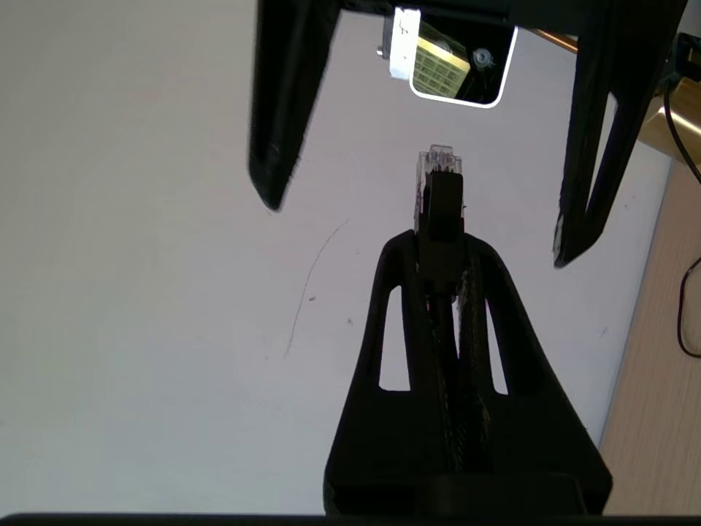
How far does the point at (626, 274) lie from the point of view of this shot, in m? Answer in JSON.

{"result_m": 0.560}

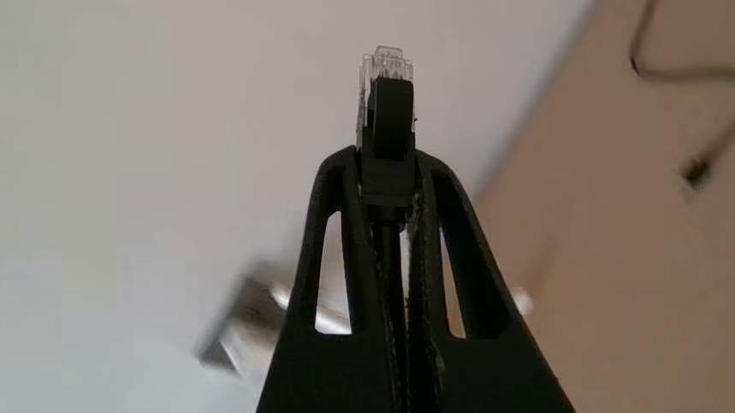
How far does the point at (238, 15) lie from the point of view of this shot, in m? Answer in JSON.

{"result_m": 0.419}

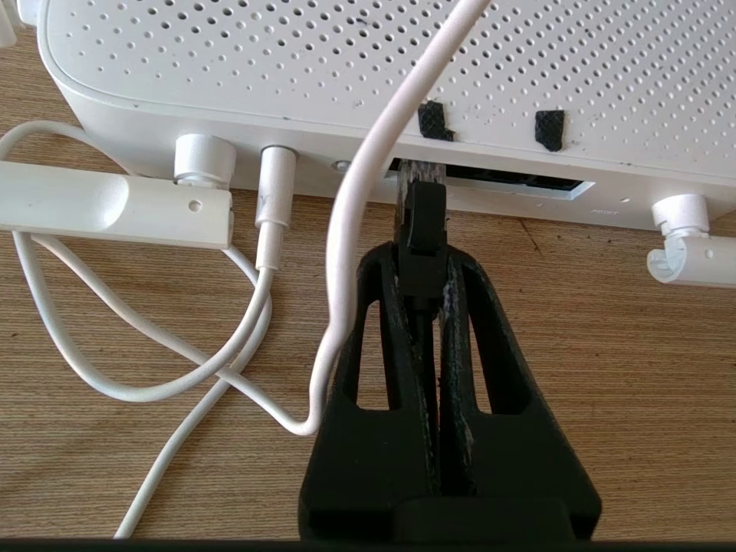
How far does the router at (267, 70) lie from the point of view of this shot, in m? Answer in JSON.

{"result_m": 0.140}

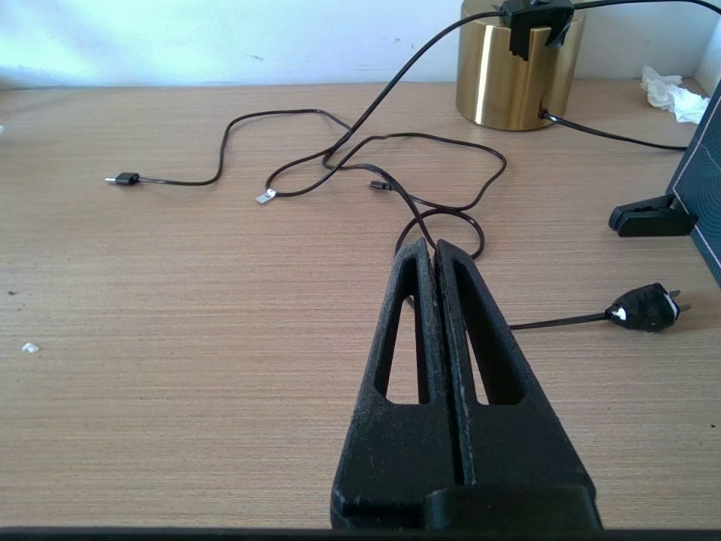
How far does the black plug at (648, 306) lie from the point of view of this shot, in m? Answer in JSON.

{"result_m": 0.321}

